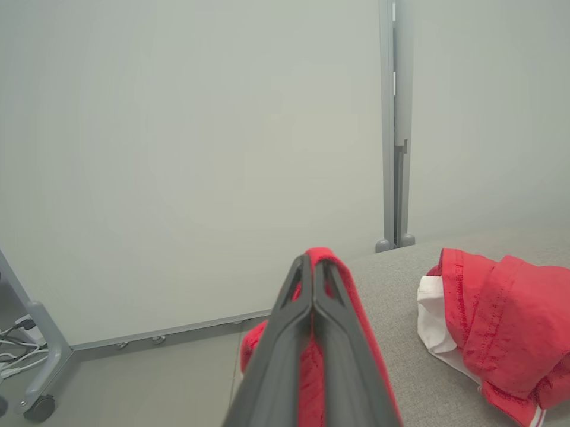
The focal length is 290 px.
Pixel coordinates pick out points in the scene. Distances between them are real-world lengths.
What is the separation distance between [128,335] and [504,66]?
1211 millimetres

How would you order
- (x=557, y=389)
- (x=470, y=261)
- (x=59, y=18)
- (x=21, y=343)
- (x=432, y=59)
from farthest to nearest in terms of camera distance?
(x=21, y=343) > (x=432, y=59) > (x=59, y=18) > (x=470, y=261) > (x=557, y=389)

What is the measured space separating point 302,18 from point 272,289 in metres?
0.66

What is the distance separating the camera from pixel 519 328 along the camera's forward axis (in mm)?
186

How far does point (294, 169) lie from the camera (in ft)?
2.38

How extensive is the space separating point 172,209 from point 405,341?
0.61 metres

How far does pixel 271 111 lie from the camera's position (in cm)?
67.8

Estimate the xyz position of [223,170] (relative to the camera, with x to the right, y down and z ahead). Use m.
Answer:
(-0.144, -0.100, 0.712)

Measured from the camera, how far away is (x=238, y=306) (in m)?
0.84

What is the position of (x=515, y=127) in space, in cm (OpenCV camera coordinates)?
(59.5, -22.5, 71.4)

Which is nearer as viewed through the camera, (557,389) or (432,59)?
(557,389)

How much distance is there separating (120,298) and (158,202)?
30.4 cm

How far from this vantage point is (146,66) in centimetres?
63.0

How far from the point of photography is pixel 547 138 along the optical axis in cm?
72.5

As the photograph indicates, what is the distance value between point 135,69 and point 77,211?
1.152 feet

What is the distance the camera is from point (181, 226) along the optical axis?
748mm

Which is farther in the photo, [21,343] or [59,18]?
[21,343]

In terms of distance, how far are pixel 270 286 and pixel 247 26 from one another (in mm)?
623

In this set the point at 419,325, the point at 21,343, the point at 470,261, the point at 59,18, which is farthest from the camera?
the point at 21,343

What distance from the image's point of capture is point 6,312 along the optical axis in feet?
4.14

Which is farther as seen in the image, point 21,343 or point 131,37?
point 21,343

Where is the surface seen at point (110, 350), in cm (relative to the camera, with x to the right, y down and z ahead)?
(-54.7, 43.0, 91.2)

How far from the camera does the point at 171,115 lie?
0.66m
